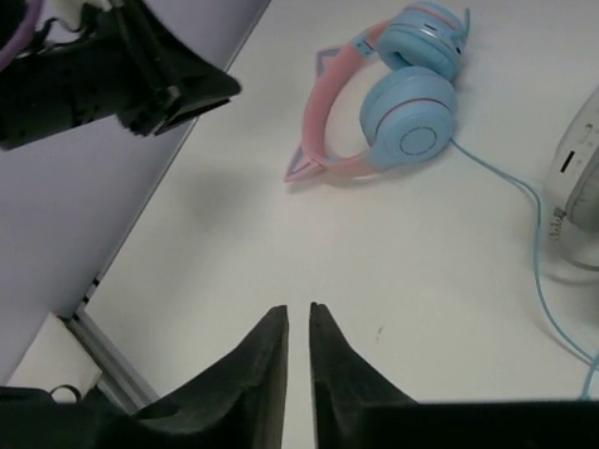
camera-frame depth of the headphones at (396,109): 422 mm
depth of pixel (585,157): 301 mm
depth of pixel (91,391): 615 mm
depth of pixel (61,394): 638 mm
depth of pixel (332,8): 655 mm
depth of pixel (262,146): 619 mm
